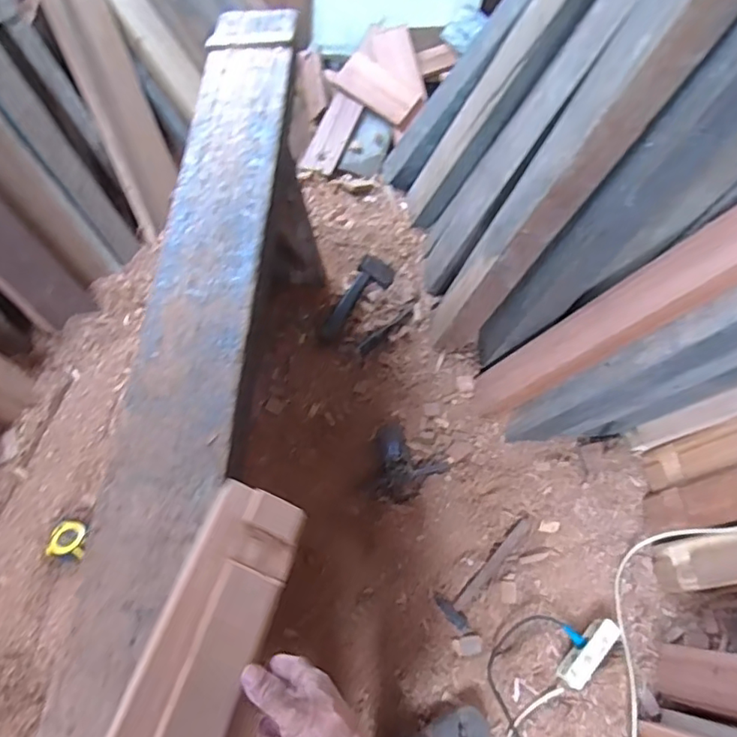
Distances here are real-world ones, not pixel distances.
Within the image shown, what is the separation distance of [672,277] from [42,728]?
1.182 m

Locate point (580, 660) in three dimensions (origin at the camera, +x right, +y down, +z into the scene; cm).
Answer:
(44.8, 61.8, 119.8)

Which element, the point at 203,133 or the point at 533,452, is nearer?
the point at 203,133

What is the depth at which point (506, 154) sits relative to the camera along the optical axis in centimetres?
128.0

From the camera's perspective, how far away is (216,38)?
51.56 inches

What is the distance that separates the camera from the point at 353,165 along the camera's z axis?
1.802m

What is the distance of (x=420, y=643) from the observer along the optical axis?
123.7cm

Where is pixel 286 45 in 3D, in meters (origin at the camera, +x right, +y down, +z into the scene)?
(-0.186, -0.730, 1.280)

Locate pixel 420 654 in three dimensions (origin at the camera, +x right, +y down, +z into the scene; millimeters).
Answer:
(113, 620, 1227)

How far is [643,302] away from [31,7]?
1.553m

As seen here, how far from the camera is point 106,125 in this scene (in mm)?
1506

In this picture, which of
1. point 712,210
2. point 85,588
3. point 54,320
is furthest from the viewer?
point 54,320

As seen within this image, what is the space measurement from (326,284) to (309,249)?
207mm

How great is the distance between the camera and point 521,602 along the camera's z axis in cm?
127.3

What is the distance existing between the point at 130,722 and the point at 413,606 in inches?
33.13

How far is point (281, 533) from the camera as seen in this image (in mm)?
681

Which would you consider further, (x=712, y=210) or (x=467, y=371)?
(x=467, y=371)

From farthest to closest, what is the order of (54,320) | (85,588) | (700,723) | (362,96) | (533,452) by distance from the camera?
1. (362,96)
2. (533,452)
3. (54,320)
4. (700,723)
5. (85,588)

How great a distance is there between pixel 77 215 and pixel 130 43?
0.557 meters

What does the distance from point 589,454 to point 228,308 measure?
94.3 centimetres

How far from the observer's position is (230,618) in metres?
0.606

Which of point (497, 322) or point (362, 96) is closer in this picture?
point (497, 322)

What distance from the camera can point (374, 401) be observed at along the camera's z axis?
150.7cm
